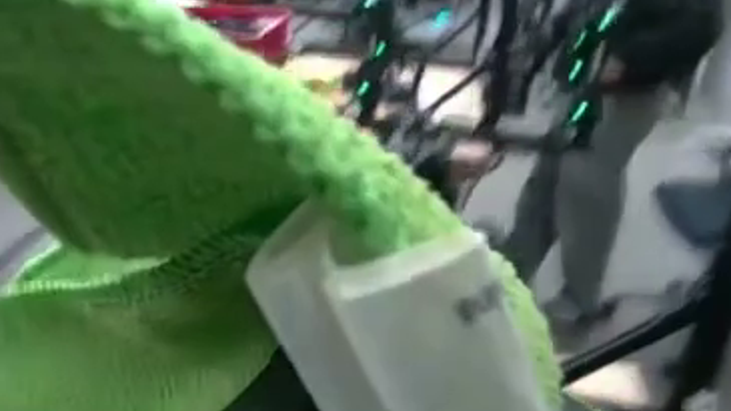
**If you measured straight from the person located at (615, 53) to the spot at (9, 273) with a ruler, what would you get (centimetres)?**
243.1 cm.

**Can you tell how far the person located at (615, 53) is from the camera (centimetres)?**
191.3 cm.

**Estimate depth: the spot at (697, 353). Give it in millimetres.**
771 mm.

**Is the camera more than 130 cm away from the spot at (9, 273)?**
Yes.

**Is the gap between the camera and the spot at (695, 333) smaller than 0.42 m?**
No.

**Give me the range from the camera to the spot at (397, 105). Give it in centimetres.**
201.8 cm.

